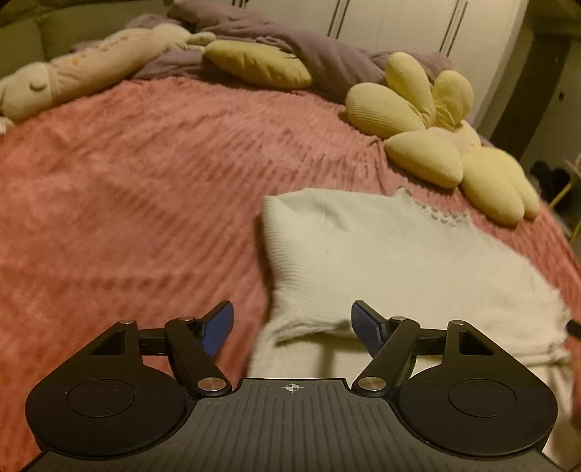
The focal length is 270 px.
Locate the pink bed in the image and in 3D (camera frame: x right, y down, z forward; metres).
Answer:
(126, 202), at (-0.167, -0.038, 0.237)

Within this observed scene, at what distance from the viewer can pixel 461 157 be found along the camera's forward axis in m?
0.44

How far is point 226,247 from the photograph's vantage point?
23.5 centimetres

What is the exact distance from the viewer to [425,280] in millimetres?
240

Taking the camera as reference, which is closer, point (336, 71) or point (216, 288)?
point (216, 288)

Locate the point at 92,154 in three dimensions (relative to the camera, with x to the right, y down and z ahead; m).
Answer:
(-0.272, -0.118, 0.284)

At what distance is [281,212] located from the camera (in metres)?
0.26

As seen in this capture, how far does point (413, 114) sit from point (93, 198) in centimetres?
58.9

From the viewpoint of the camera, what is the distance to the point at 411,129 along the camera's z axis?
479 mm

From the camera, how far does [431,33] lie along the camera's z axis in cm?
129.9

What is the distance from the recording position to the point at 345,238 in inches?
10.08

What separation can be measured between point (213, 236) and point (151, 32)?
2.296 ft

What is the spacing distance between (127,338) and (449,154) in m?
0.50

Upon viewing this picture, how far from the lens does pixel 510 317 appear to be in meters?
0.23

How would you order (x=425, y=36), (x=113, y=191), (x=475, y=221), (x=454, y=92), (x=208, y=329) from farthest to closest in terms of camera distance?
(x=425, y=36) → (x=454, y=92) → (x=475, y=221) → (x=113, y=191) → (x=208, y=329)

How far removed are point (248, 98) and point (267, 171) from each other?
287 mm

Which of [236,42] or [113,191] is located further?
[236,42]

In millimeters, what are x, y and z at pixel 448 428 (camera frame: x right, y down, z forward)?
(34, 40, 40)
